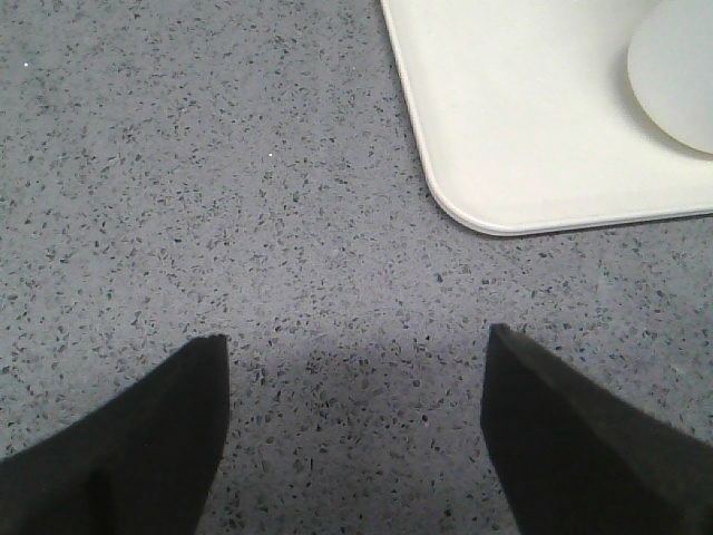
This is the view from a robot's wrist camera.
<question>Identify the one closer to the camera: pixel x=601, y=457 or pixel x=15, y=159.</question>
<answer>Pixel x=601, y=457.</answer>
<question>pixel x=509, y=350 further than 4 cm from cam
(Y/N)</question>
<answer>Y</answer>
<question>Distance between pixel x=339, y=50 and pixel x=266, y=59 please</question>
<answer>Estimated: 3.9 cm.</answer>
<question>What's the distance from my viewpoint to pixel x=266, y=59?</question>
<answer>28.8 cm from the camera.</answer>
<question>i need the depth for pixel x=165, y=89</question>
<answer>27.4 cm.</answer>
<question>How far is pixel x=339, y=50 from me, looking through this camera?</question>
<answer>The depth is 29.5 cm.</answer>
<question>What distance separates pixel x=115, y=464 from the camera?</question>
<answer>I'd estimate 6.6 cm.</answer>
